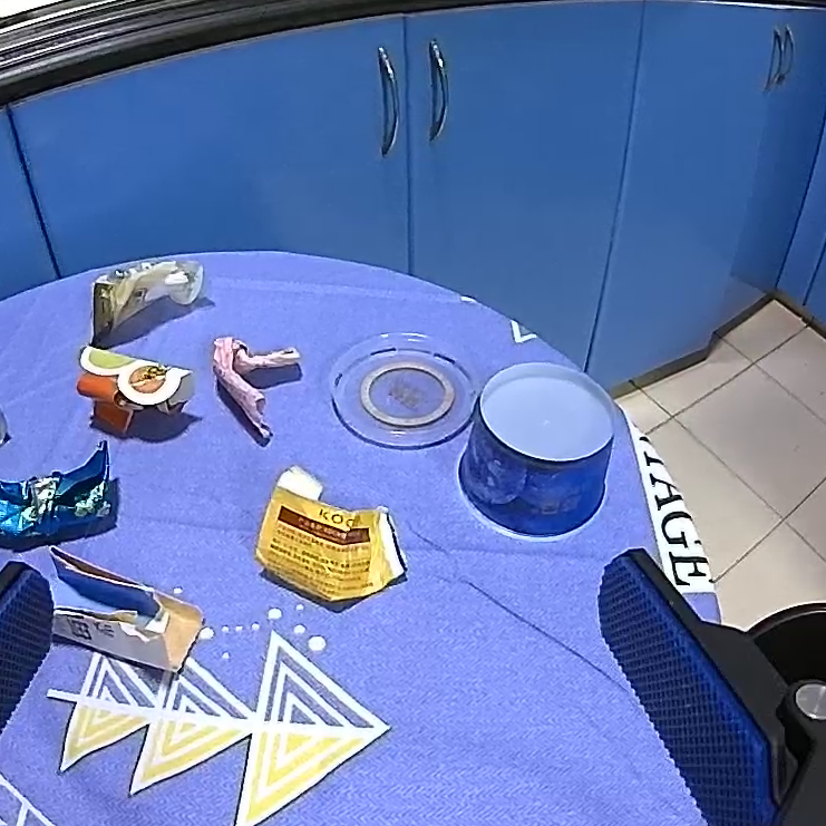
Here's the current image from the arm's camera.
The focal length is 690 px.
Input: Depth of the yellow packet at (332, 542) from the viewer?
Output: approximately 29.4 cm
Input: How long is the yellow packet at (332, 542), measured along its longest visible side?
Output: approximately 7.0 cm
